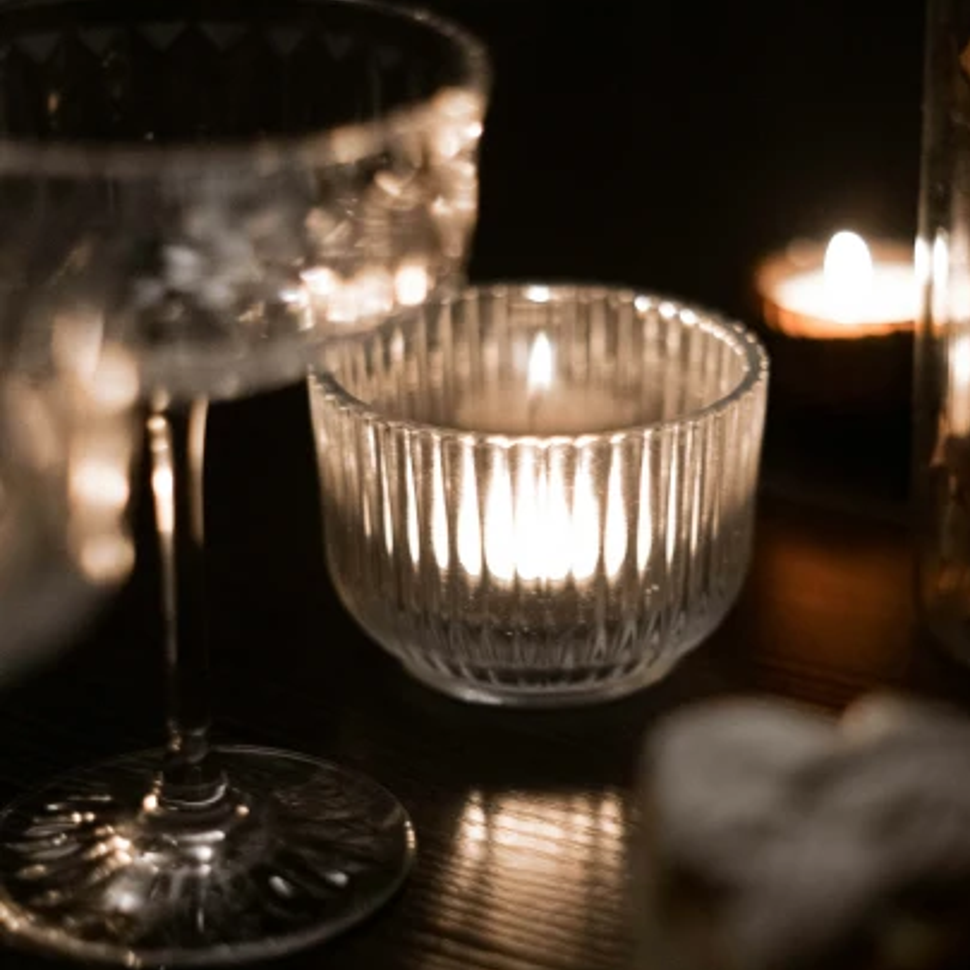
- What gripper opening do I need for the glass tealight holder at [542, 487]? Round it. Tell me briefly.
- Just about 8 cm.
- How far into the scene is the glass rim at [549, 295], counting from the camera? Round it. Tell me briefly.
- Around 79 cm.
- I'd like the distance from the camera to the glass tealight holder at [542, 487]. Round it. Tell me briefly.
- Approximately 72 cm.
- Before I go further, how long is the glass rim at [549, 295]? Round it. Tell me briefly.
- Roughly 9 cm.
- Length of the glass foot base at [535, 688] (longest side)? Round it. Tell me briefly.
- 5 cm end to end.
